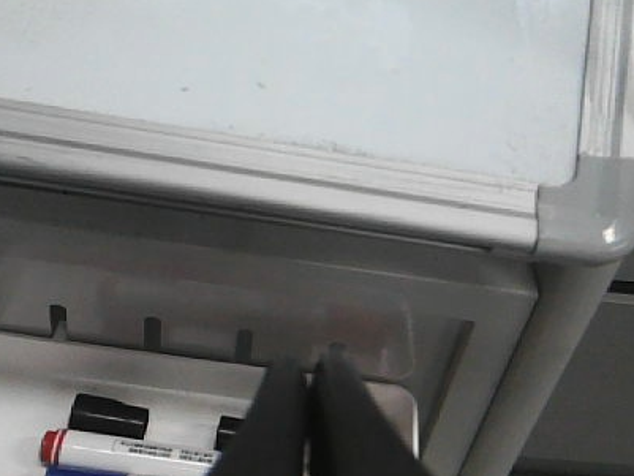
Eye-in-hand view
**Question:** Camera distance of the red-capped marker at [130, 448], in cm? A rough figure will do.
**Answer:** 33 cm.

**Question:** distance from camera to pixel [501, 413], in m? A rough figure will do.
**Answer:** 0.35 m.

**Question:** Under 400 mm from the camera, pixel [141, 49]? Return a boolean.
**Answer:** True

